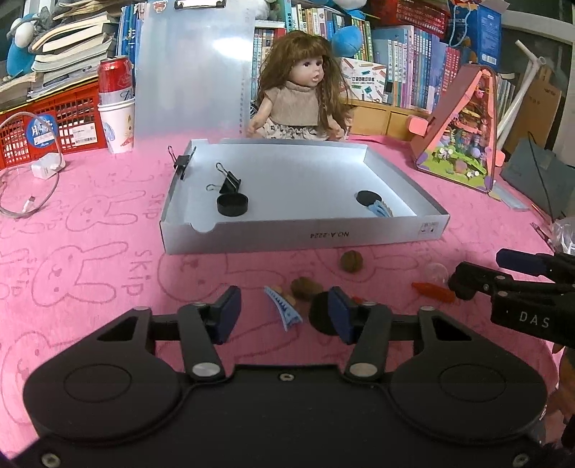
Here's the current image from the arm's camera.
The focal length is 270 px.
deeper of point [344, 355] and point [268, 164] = point [268, 164]
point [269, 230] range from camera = 224 mm
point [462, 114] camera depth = 399 mm
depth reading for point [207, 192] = 310 mm
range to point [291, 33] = 390 mm
